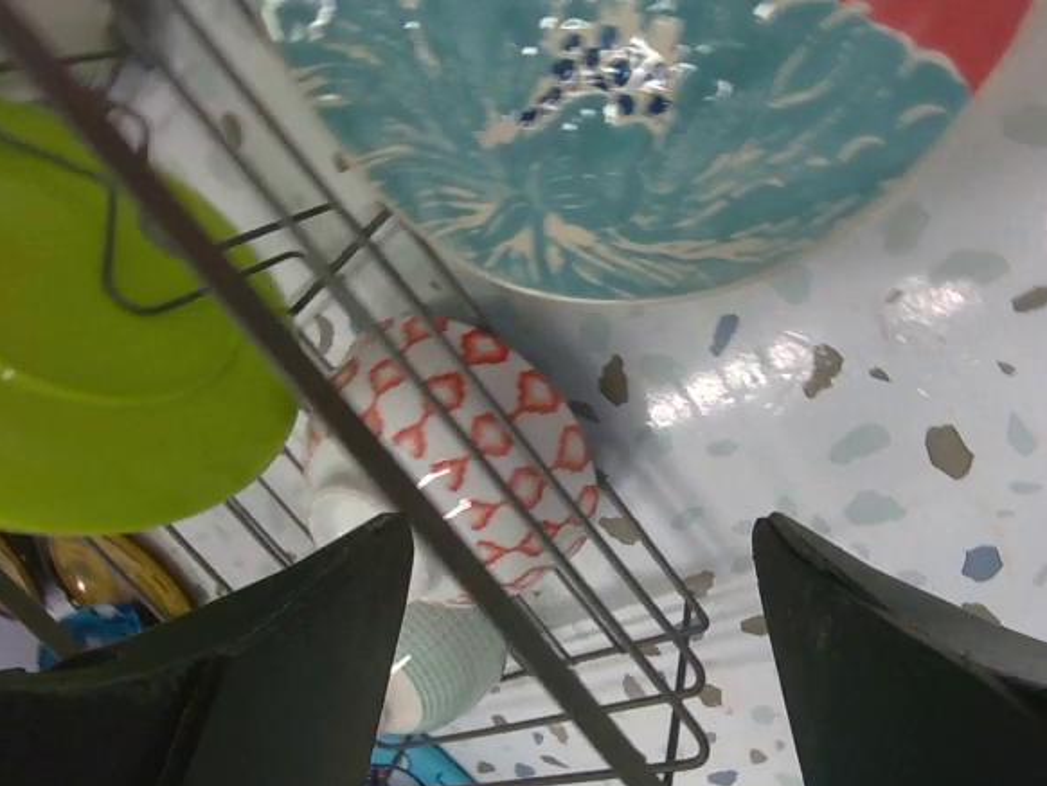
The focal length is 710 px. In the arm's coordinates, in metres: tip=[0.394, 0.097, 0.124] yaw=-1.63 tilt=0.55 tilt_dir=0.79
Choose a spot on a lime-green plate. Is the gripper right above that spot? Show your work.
Lime-green plate: pixel (137, 418)
Spot straight below the gripper: (723, 344)
Gap right in the image ≈ -0.135 m
Gap up in the image ≈ -0.002 m
Image right, in the arm's axes = (cos(yaw), sin(yaw)) = (cos(-1.63), sin(-1.63)) = (-0.059, -0.998)
Image up, in the arm's axes = (-sin(yaw), cos(yaw)) = (0.998, -0.059)
Move = gap right · image right + gap up · image up = -0.135 · (-0.059, -0.998) + (-0.002) · (0.998, -0.059) = (0.006, 0.135) m
New position = tip + move = (0.394, 0.097) + (0.006, 0.135) = (0.400, 0.232) m
Length of the move = √(0.006² + 0.135²) = 0.135 m
Lined up (within 0.02 m)? 0.135 ≥ 0.02, so no
